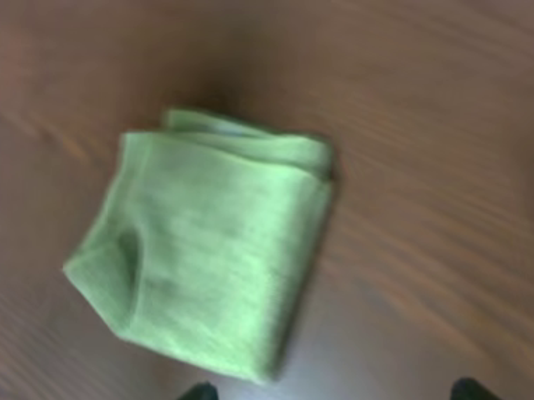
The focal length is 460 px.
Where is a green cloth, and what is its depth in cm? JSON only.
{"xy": [186, 266], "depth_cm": 31.0}
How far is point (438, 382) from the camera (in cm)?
28.1
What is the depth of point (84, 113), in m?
0.387
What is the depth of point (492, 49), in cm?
31.5
